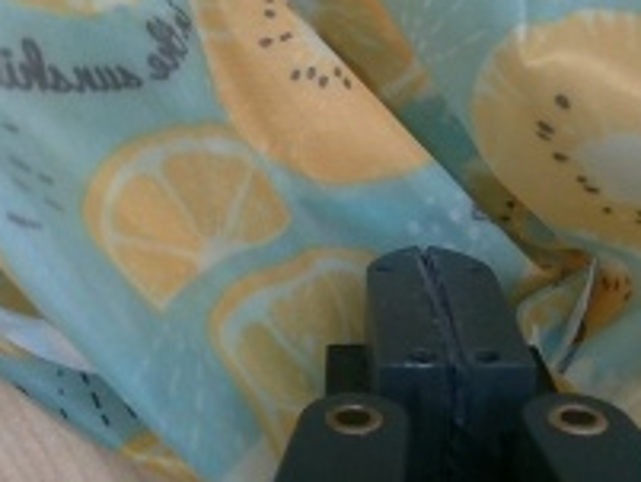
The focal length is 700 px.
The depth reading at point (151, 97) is 104mm.
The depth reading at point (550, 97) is 117mm.
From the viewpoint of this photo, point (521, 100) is 121mm away.
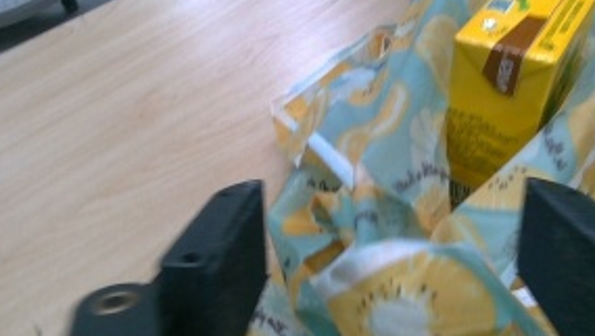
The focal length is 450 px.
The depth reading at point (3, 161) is 350mm.
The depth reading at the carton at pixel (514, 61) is 165mm.
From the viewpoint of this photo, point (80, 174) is 325mm away.
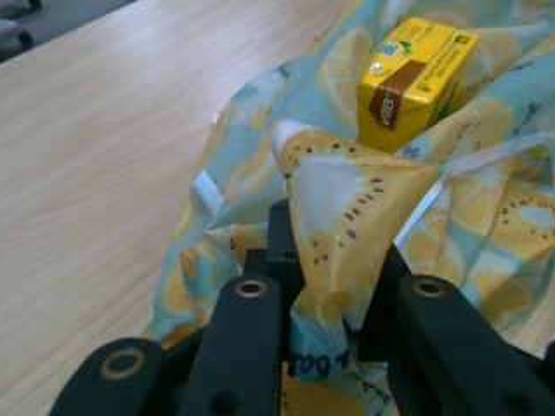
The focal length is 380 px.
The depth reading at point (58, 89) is 373mm.
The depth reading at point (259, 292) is 73mm.
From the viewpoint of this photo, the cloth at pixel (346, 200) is 83mm away.
